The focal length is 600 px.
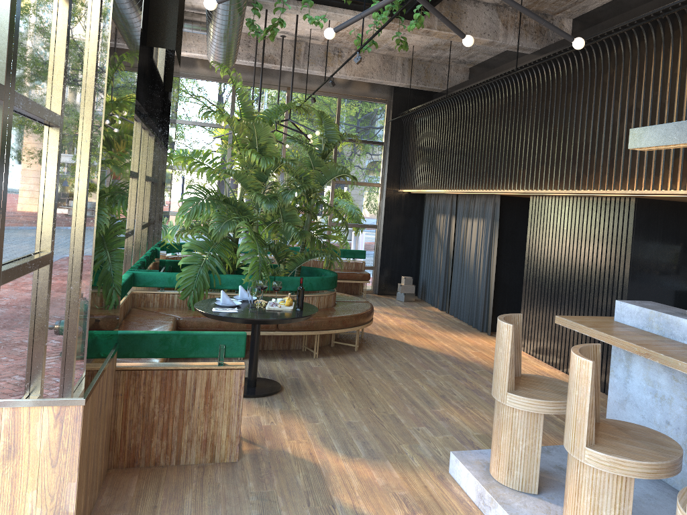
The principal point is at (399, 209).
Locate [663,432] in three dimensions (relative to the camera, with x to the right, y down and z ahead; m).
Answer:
(1.70, 1.43, 3.83)

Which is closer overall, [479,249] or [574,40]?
[574,40]

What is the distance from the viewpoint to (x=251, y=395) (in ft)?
17.0

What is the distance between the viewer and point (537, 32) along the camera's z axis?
7867 mm

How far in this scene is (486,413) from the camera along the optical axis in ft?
17.2

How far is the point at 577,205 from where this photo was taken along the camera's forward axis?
6.80 metres

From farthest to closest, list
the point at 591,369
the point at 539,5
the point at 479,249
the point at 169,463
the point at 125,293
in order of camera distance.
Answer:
1. the point at 479,249
2. the point at 539,5
3. the point at 125,293
4. the point at 169,463
5. the point at 591,369

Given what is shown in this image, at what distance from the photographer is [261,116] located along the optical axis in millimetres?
7965

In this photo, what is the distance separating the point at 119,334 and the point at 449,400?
302 cm

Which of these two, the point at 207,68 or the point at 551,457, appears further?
the point at 207,68

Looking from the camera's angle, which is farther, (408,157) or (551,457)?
(408,157)

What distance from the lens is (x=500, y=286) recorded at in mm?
8843

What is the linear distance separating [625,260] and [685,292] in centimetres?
76

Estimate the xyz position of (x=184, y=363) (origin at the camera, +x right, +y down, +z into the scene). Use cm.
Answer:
(-141, 100, 388)

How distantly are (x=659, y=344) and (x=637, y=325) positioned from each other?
51cm

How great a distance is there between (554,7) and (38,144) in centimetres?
653

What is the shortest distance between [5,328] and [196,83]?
865cm

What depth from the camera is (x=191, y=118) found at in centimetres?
1059

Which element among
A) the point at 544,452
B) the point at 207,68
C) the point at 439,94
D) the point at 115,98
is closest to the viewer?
the point at 115,98

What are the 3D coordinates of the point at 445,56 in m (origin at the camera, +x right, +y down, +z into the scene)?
(0.80, -2.71, 10.53)

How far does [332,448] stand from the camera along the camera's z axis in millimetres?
4250

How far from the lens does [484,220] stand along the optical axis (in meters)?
8.92

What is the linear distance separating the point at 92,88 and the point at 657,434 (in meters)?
3.21
